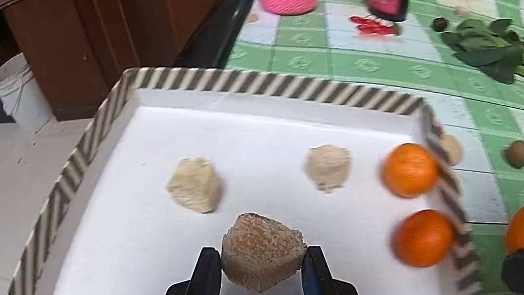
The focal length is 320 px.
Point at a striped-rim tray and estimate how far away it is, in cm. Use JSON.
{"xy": [255, 84], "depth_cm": 21.5}
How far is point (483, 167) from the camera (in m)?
0.207
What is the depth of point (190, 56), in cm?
31.1
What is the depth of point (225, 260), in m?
0.114
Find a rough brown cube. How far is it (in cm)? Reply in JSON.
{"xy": [263, 257], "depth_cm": 11.0}
